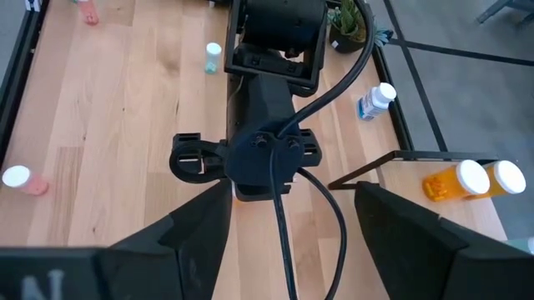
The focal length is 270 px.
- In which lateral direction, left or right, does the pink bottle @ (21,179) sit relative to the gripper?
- left
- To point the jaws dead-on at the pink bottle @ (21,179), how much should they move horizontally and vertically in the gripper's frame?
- left 31.4 cm and down 9.5 cm
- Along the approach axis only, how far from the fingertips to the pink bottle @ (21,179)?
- 19.7 cm
